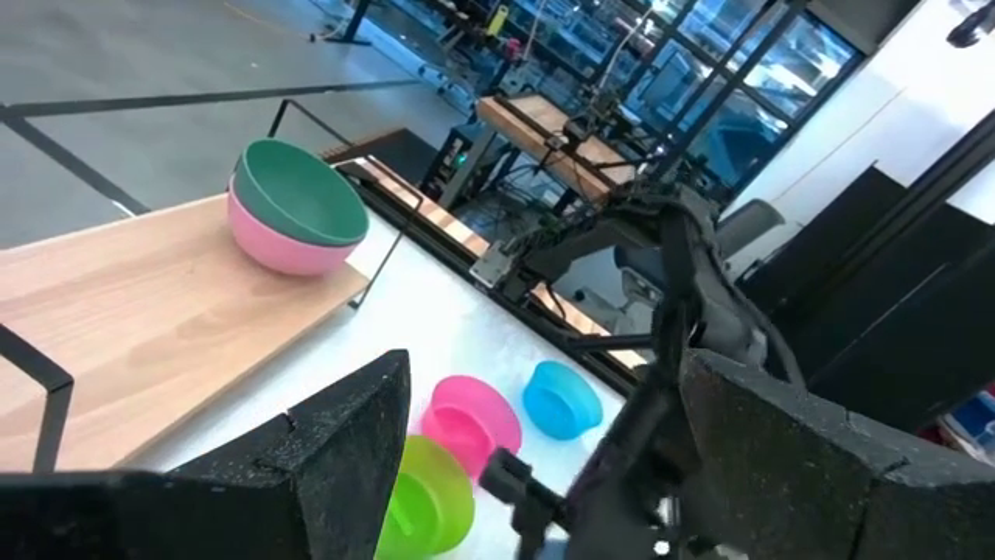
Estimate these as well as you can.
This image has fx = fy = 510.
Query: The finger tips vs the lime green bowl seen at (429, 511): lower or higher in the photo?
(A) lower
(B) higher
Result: B
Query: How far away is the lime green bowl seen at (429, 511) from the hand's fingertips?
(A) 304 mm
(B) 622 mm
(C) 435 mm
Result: C
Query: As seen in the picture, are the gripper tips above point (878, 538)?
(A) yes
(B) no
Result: A
